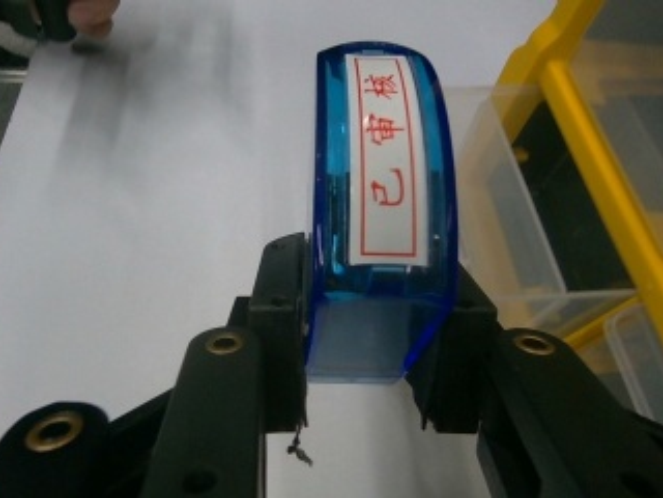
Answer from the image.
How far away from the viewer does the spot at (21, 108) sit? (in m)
0.328

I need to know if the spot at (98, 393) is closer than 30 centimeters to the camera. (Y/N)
Y

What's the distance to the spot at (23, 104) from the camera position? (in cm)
33.0

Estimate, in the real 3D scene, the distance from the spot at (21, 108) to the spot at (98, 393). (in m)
0.234

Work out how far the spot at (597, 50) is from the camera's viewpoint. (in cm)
20.7

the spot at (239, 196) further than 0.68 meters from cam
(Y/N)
N

